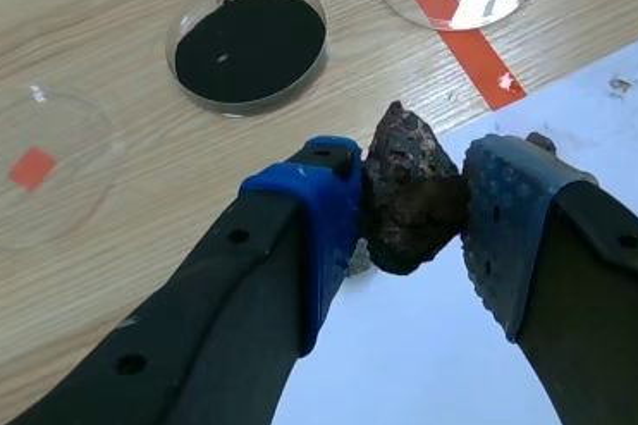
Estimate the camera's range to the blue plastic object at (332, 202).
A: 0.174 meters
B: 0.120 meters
B

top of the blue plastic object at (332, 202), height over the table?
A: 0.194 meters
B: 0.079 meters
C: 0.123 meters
A

